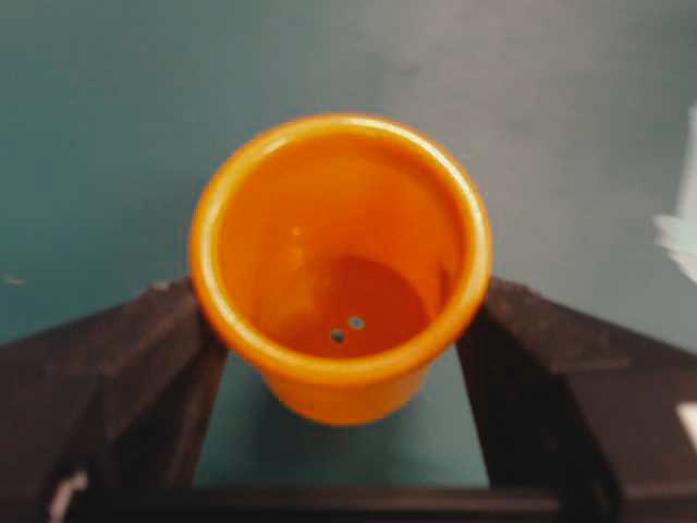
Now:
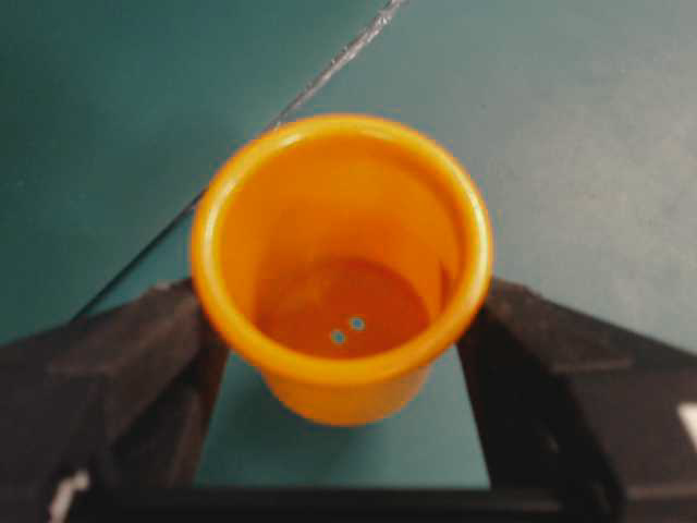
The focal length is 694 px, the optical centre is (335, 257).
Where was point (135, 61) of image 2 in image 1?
out of view
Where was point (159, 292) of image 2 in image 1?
on the gripper
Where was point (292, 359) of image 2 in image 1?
moved
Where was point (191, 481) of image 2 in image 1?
on the gripper
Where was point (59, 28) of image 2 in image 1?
out of view
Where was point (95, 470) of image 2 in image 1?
on the gripper
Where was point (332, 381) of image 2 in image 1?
moved
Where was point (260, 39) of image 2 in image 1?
out of view
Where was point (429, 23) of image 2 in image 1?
out of view
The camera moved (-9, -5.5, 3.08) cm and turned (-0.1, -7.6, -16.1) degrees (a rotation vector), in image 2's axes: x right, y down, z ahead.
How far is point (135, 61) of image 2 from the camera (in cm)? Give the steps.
Match in image 1: out of view, so can't triangulate
Depth by eye ≈ 25.1 cm
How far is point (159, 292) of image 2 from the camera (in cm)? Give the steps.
Match in image 1: it moves with the camera, so can't triangulate
Depth by eye ≈ 13.8 cm
